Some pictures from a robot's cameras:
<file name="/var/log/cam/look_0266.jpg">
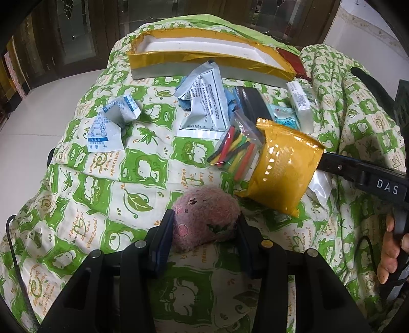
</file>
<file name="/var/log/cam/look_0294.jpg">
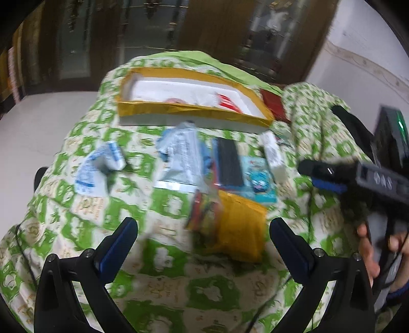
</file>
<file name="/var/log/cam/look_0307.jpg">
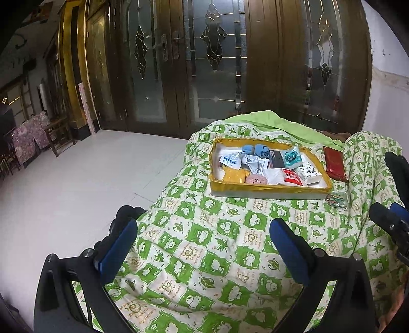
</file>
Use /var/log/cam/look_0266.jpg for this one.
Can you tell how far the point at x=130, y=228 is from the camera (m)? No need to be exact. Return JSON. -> {"result_m": 0.11}
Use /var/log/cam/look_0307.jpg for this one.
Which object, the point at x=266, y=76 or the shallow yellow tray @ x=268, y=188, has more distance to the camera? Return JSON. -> {"result": "point at x=266, y=76"}
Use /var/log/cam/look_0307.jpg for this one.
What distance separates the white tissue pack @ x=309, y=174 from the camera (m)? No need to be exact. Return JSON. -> {"result_m": 0.33}
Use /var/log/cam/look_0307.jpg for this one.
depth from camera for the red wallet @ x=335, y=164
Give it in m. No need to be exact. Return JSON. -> {"result_m": 0.36}
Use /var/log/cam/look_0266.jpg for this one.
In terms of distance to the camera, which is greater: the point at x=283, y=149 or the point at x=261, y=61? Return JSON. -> {"result": "point at x=261, y=61"}
